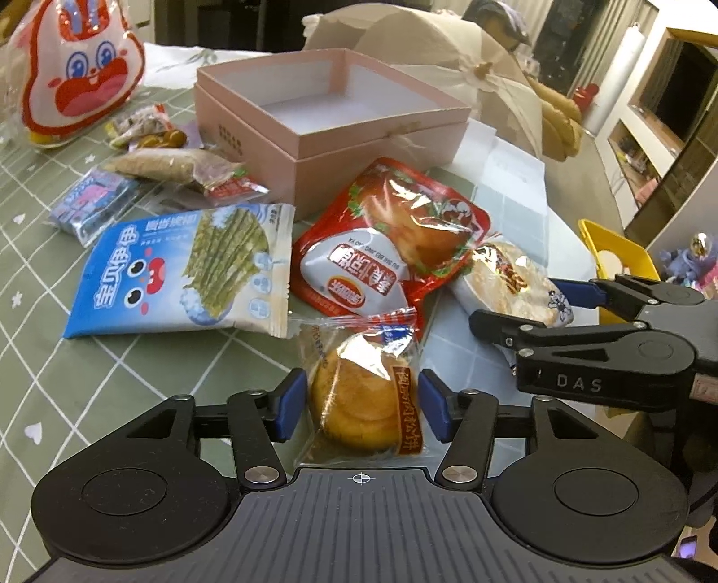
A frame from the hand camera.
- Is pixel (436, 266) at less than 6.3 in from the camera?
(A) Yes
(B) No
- (B)
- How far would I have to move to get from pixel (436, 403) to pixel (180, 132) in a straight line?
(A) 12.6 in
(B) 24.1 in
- (A)
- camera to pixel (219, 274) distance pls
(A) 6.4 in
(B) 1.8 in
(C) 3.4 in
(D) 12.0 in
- (A)
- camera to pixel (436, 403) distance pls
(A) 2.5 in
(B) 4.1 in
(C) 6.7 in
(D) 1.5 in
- (B)
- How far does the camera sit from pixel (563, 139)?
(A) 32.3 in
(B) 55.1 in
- (B)
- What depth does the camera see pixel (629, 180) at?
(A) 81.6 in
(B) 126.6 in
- (A)
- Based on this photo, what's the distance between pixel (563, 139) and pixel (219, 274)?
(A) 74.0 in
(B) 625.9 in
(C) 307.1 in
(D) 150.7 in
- (A)
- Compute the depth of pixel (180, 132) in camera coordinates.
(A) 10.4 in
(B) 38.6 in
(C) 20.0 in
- (A)
